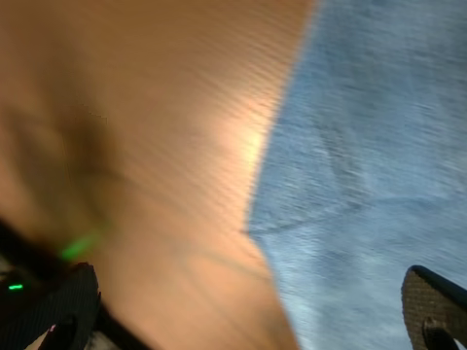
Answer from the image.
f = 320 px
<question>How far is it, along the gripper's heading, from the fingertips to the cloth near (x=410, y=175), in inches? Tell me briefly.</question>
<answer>About 2.5in, forward only.</answer>
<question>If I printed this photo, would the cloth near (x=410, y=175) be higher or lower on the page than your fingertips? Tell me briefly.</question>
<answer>The cloth near (x=410, y=175) is higher in the photo.</answer>
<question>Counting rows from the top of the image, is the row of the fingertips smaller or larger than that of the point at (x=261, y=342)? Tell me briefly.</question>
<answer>The row number is smaller for the fingertips.</answer>
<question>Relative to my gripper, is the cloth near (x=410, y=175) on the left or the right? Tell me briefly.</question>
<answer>For the cloth near (x=410, y=175), it's right.</answer>
